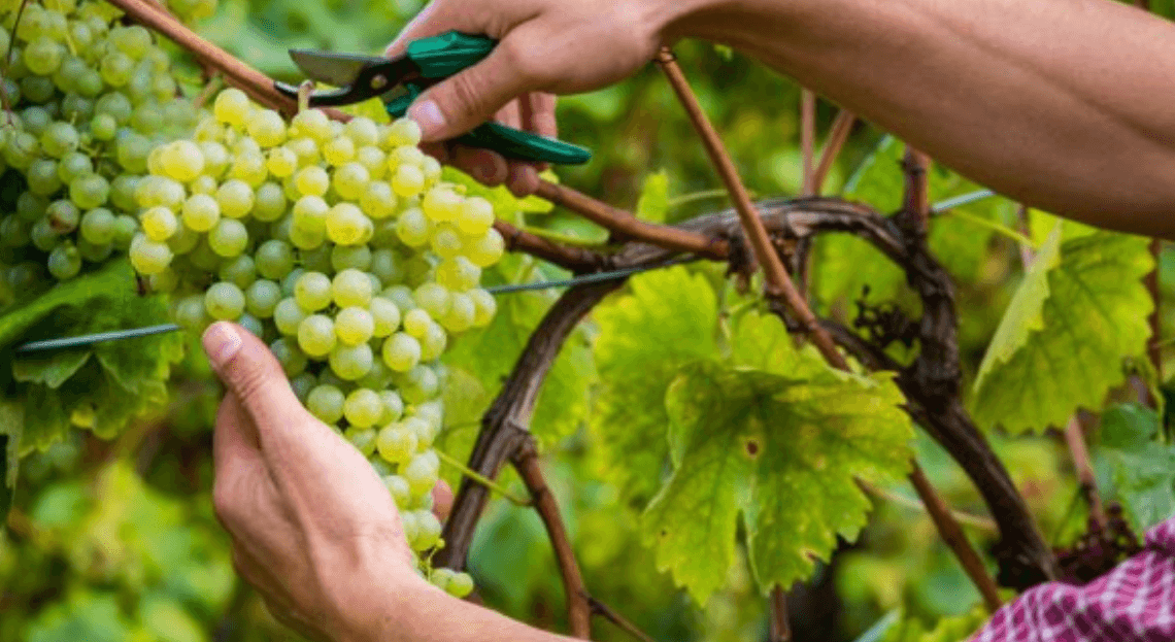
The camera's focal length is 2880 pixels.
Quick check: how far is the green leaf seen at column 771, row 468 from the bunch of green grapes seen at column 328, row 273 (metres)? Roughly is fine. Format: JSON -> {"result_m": 0.5}
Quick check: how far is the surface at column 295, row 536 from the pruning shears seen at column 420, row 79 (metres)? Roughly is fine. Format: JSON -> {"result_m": 0.3}
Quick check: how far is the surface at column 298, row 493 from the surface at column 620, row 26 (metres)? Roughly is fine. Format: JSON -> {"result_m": 0.3}
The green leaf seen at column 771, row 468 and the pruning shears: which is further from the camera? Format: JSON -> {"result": "green leaf"}
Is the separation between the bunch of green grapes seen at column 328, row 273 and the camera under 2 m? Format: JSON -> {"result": true}
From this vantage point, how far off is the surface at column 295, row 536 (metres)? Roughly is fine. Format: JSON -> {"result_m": 1.5}
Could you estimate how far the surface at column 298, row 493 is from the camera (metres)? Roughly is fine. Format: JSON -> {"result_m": 1.5}
